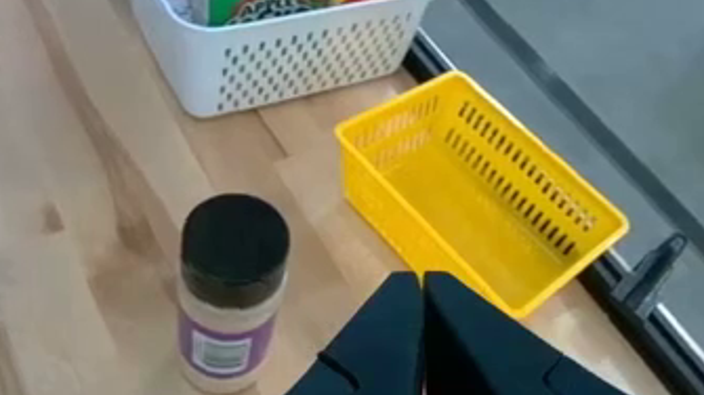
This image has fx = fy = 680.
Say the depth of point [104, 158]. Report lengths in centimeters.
42.7 cm
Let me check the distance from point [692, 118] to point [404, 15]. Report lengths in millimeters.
1756 mm
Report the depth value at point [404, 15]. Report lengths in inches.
18.2 in
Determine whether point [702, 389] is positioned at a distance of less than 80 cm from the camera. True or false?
True
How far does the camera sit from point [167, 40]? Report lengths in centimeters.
43.0 cm
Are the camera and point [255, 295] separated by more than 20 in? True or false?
False
